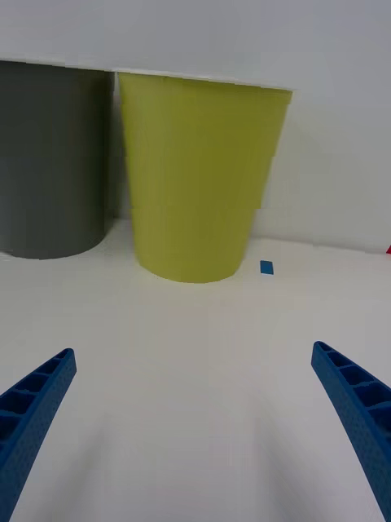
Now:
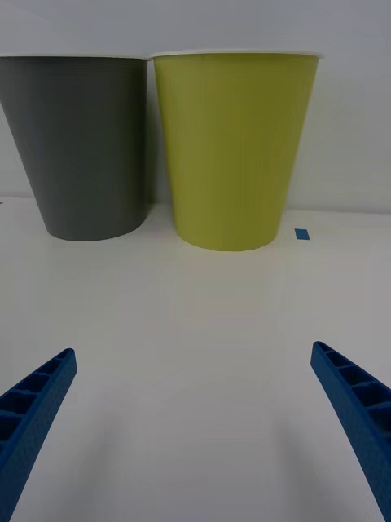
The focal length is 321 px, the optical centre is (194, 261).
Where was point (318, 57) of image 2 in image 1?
[291, 92]
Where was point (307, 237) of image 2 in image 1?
[271, 271]
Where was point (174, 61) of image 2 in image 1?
[140, 80]
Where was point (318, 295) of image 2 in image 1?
[277, 341]
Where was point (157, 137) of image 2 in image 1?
[124, 152]
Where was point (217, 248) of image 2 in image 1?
[176, 278]
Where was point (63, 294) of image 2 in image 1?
out of view
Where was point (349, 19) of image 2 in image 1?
[326, 55]
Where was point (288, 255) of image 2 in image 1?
[250, 291]
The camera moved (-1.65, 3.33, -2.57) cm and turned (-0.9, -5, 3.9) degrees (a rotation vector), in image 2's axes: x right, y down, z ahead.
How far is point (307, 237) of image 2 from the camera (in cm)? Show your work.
Same point in image 1: (271, 271)
Lens distortion: small
With the camera's turn undone = (271, 271) rotated by (0.9, 5, -3.9) degrees = (302, 260)
Shift in y = 260 - 237 = 23 px
Pixels from centre = 260 - 261 = -1 px
Depth = (focal length * move down - pixels from centre * move ahead) / shift = (321 * 3.33 - (-1) * (-2.57)) / 23 = (1068.93 - 2.57) / 23 = 1066.36 / 23 = 46.4 cm
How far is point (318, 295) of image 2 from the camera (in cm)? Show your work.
Same point in image 1: (277, 341)
Lens distortion: small
With the camera's turn undone = (277, 341) rotated by (0.9, 5, -3.9) degrees = (313, 331)
Shift in y = 331 - 295 = 36 px
Pixels from centre = 331 - 261 = 70 px
Depth = (focal length * move down - pixels from centre * move ahead) / shift = (321 * 3.33 - 70 * (-2.57)) / 36 = (1068.93 - (-179.9)) / 36 = 1248.83 / 36 = 34.7 cm
